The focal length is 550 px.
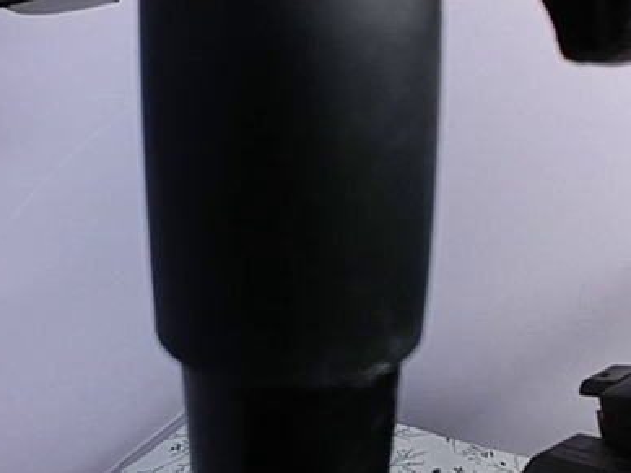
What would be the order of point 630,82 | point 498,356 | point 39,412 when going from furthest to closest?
point 498,356 > point 630,82 > point 39,412

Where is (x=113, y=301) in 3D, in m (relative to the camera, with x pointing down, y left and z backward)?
(0.065, 0.200, -0.522)

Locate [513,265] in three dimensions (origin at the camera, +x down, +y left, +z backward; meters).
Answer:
(0.033, -0.223, -0.600)

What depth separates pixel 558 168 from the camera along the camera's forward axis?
0.554 meters

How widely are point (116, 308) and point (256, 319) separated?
531 millimetres

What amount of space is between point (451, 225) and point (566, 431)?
0.991ft

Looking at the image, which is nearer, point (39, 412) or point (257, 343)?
point (257, 343)

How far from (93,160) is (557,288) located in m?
0.503

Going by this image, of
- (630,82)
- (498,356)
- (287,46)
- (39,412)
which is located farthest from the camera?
(498,356)

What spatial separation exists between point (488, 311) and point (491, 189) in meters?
0.143

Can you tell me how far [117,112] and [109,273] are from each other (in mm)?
155

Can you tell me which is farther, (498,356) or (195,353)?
(498,356)

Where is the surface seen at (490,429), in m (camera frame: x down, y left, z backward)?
(0.246, -0.224, -0.655)

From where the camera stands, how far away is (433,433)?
2.256ft

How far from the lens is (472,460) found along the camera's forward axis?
58.6 cm

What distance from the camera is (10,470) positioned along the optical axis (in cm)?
41.7

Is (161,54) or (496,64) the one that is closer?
(161,54)

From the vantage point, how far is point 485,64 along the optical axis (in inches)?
21.90

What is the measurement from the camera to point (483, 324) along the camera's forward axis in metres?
0.630

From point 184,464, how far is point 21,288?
0.270m

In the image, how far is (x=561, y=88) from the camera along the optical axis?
1.744 feet

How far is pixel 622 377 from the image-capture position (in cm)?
13.5

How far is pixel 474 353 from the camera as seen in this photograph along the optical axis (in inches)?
25.30
